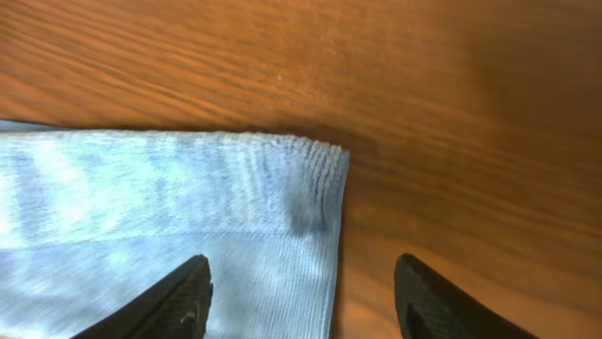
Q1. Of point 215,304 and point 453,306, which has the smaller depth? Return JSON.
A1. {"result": "point 453,306"}

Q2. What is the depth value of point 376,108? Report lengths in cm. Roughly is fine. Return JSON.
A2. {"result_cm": 17}

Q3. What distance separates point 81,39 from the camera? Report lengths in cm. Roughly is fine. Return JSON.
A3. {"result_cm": 19}

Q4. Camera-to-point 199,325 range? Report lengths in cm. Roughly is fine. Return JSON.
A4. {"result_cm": 9}

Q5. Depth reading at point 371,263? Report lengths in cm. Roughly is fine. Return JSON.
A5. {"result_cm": 16}

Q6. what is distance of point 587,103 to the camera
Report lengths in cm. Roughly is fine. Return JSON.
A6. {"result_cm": 15}

